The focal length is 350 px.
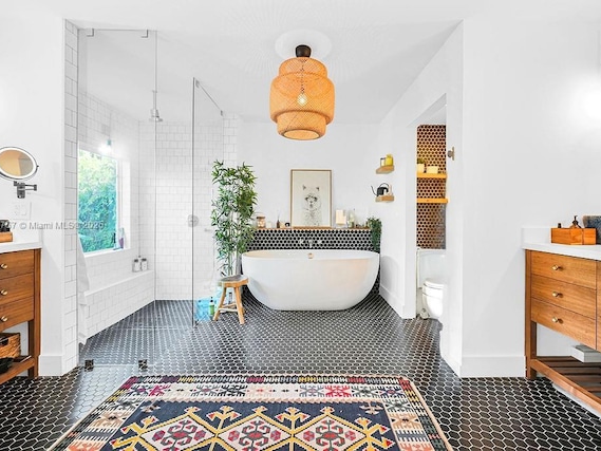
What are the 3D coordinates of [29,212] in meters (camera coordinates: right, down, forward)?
(-1.98, -0.09, 2.59)

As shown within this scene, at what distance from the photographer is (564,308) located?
2.20 metres

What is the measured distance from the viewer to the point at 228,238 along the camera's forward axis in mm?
4365

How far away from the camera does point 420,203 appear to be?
4.59 m

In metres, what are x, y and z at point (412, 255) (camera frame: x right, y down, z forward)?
(1.32, 0.35, 4.11)

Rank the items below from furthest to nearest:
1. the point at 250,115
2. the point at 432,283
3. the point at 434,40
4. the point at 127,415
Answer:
the point at 250,115
the point at 432,283
the point at 434,40
the point at 127,415

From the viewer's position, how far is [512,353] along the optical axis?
2.58 meters

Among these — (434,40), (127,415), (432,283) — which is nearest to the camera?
(127,415)

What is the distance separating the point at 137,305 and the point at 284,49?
2.53 meters

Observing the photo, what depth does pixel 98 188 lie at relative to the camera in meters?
2.73

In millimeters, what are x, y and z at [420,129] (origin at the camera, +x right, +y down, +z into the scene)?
(1645, -1311, 4783)

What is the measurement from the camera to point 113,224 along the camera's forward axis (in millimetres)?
2782

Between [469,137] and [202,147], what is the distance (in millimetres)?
2512

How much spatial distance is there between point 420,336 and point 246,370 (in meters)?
1.77

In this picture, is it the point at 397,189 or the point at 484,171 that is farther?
the point at 397,189

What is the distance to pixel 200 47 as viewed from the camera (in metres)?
3.05

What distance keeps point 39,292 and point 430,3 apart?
3434 mm

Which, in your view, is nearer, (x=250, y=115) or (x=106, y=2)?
(x=106, y=2)

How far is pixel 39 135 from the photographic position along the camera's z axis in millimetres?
2603

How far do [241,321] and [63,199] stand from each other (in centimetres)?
204

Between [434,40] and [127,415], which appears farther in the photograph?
[434,40]

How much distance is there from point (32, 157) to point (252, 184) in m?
2.54

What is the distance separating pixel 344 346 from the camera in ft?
10.2
